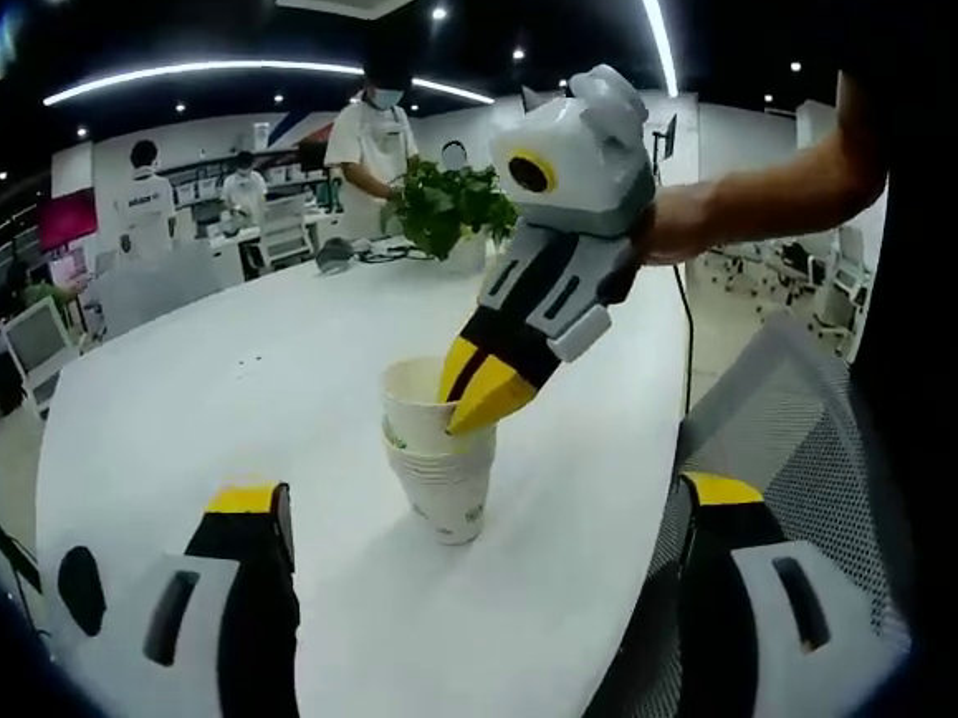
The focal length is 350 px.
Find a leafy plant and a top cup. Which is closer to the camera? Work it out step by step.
Leafy plant: pixel (442, 205), depth ~ 76.9 cm
Top cup: pixel (416, 419), depth ~ 18.1 cm
Depths: 18.1 < 76.9
Answer: top cup
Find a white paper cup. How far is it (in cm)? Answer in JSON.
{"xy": [449, 495], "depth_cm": 19.9}
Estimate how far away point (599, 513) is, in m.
0.253
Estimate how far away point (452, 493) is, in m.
0.198
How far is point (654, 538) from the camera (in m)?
0.218
